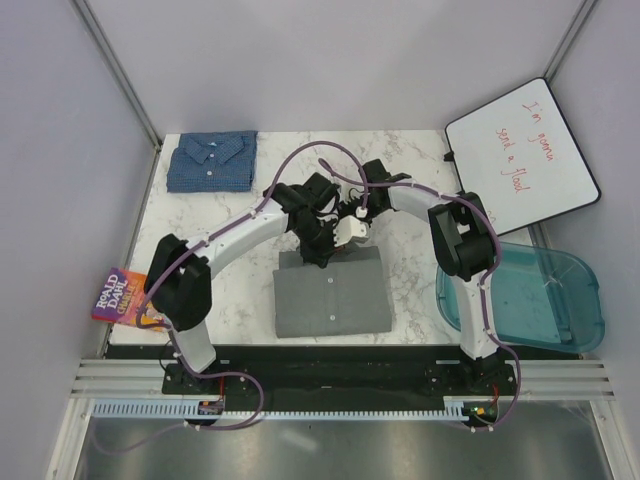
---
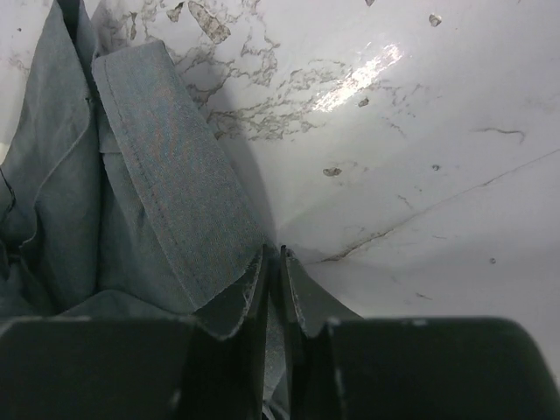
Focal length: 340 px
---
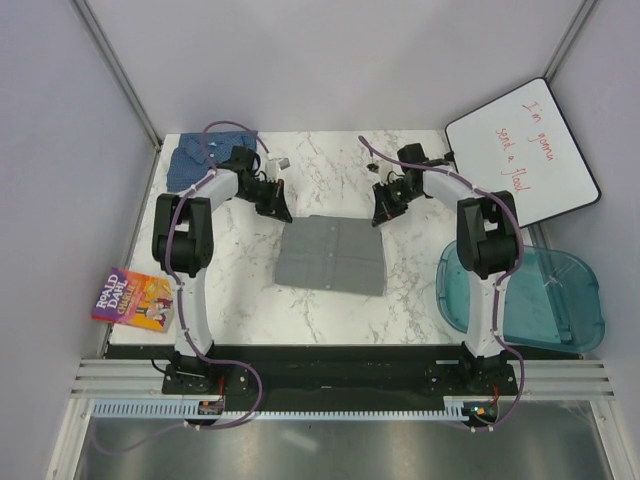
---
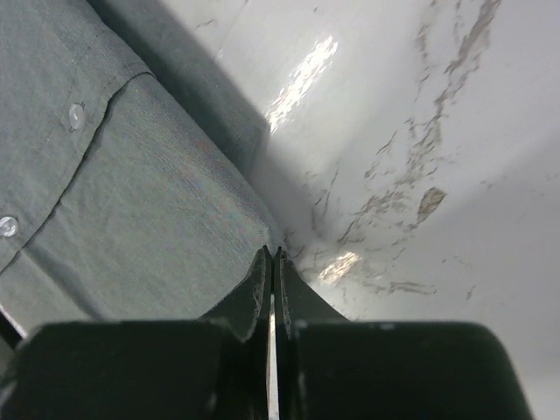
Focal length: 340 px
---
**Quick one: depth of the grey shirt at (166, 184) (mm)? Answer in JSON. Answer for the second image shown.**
{"answer_mm": 144}

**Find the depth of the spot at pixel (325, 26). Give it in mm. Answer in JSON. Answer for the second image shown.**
{"answer_mm": 123}

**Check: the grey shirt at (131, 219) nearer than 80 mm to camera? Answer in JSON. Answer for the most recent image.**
{"answer": false}

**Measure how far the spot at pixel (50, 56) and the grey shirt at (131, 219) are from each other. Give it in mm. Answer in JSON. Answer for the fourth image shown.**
{"answer_mm": 91}

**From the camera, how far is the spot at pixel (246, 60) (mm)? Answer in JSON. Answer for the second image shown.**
{"answer_mm": 143}

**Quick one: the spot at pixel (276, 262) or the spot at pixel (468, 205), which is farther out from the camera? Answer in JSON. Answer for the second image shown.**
{"answer": "spot at pixel (276, 262)"}

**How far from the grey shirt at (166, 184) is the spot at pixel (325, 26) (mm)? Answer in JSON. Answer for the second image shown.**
{"answer_mm": 87}

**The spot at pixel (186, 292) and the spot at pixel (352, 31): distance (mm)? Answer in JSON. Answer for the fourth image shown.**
{"answer_mm": 147}

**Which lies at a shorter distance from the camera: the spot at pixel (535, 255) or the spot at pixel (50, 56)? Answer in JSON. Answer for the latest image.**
{"answer": "spot at pixel (535, 255)"}

